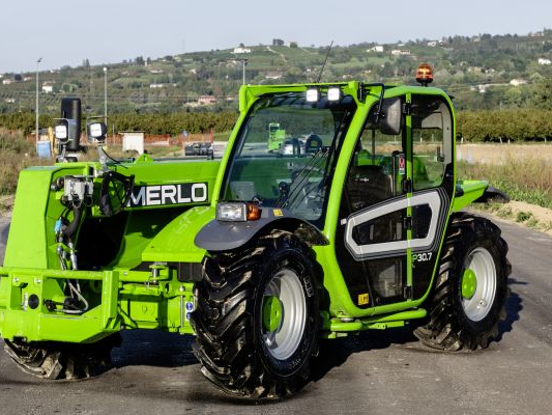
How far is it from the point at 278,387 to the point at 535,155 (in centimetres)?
2767

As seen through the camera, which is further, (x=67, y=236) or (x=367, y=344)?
(x=367, y=344)

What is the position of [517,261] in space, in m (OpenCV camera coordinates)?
(3.60, 0.81, 16.76)

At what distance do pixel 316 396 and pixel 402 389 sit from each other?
0.69 metres

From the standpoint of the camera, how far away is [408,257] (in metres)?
9.34

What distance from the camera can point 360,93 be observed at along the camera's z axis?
886 cm

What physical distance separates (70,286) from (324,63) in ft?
9.33

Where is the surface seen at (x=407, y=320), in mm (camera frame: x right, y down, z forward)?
(1094, 935, 9326)

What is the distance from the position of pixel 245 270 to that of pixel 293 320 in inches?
30.9

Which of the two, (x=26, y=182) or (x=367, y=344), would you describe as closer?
(x=26, y=182)

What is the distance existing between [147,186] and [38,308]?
1.46 meters

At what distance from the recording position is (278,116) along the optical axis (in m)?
9.18

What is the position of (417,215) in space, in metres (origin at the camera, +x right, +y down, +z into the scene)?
(1.21, 0.07, 9.52)

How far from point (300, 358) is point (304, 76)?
17.2 ft

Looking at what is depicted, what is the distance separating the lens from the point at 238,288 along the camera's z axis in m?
7.50

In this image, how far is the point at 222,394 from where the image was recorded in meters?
8.07

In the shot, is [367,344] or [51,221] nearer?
[51,221]

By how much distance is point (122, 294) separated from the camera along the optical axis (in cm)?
805

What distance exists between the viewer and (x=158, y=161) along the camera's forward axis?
961cm

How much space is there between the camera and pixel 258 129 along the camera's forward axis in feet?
30.1

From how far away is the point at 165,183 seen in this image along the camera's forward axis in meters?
8.92
